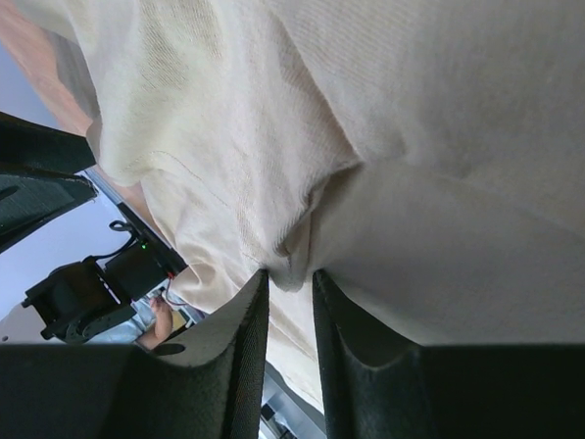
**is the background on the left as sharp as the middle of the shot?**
No, the background on the left looks softer and blurrier than the middle.

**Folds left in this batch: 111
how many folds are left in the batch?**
111 folds

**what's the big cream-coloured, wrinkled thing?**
It's a piece of plain cloth.

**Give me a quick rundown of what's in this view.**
Two black gripper fingers at the bottom edge are pinching a fold of plain beige cloth, which fills most of the view. Other black equipment is visible on the left, with part of a person's hand or arm in the background near it.

**what depth is the tan fabric at 299,236 at
(in centimetres) Answer in JSON.**
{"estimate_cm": 12.8}

